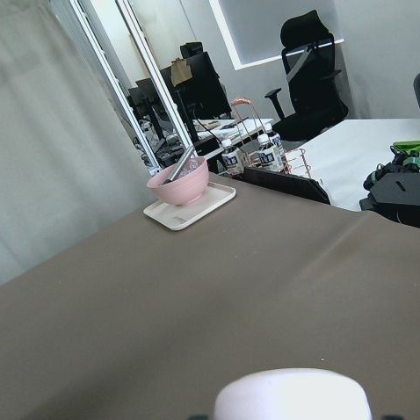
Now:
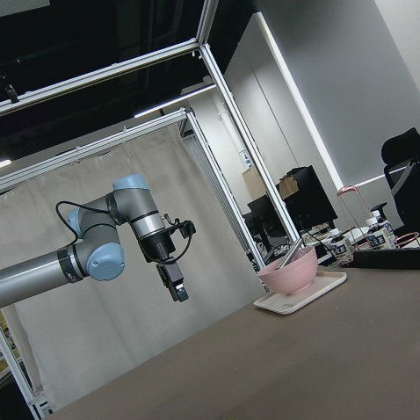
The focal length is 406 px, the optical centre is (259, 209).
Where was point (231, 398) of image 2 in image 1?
[123, 326]
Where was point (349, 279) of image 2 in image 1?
[237, 196]
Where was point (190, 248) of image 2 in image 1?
[71, 139]
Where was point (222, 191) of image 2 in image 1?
[105, 75]
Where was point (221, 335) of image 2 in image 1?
[111, 246]
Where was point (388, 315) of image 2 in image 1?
[270, 247]
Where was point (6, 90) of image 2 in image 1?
out of view
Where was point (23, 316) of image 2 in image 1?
out of view
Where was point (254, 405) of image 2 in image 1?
[145, 337]
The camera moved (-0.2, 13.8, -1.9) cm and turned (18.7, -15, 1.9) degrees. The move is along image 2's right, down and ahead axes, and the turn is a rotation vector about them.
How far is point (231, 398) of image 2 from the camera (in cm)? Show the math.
Same point in image 1: (123, 326)
Lens distortion: small
Without the rotation = (123, 326) rotated by (-18.7, 15, -1.9) degrees = (229, 483)
Shift in y = 483 - 398 = 85 px
Pixels from centre = 483 - 209 = 274 px
Depth = (focal length * move down - pixels from centre * move ahead) / shift = (406 * 13.8 - 274 * (-1.9)) / 85 = (5602.8 - (-520.6)) / 85 = 6123.4 / 85 = 72.0 cm
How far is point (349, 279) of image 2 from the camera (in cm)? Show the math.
Same point in image 1: (237, 196)
Lens distortion: small
Without the rotation = (237, 196) rotated by (-18.7, 15, -1.9) degrees = (349, 333)
Shift in y = 333 - 279 = 54 px
Pixels from centre = 333 - 209 = 124 px
Depth = (focal length * move down - pixels from centre * move ahead) / shift = (406 * 13.8 - 124 * (-1.9)) / 54 = (5602.8 - (-235.6)) / 54 = 5838.4 / 54 = 108.1 cm
